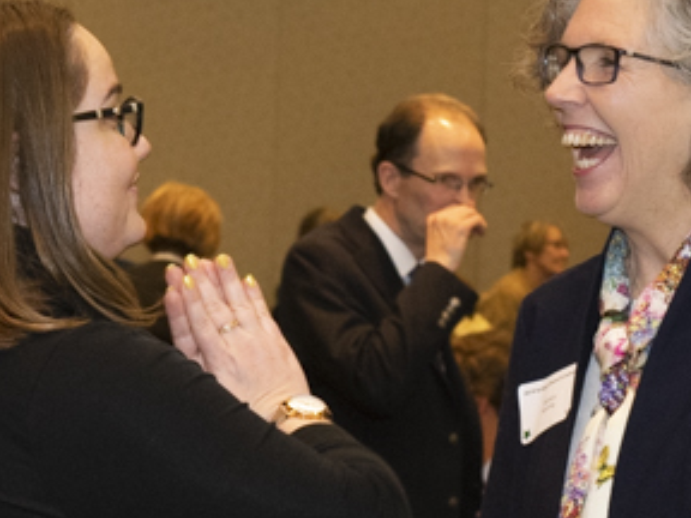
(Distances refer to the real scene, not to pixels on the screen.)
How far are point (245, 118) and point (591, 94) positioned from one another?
653 centimetres

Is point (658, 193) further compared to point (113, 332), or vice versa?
point (658, 193)

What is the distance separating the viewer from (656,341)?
5.42 ft

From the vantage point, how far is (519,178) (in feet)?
28.8

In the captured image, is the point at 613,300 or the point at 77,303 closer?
the point at 77,303

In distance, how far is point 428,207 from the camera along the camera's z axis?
391 centimetres

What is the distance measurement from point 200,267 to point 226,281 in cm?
3

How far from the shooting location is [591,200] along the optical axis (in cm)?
174

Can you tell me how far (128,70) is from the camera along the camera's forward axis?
26.1 ft

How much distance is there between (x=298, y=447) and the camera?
142cm

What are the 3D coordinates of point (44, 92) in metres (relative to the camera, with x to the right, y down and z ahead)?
(-0.28, -0.16, 1.52)

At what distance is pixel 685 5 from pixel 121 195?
64cm

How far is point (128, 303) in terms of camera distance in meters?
1.54

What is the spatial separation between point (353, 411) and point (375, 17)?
203 inches

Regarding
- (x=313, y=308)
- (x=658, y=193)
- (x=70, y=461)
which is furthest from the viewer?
(x=313, y=308)

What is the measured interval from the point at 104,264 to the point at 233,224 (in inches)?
260

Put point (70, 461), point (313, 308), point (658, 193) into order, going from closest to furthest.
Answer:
point (70, 461)
point (658, 193)
point (313, 308)

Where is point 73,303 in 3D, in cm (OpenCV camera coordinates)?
(-25, 4, 150)

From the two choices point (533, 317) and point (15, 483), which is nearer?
point (15, 483)

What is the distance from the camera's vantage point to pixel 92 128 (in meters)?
1.56

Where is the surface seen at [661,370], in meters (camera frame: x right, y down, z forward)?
(0.32, 0.11, 1.63)

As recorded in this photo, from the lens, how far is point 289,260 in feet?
12.3

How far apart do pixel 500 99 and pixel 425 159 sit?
16.3 feet
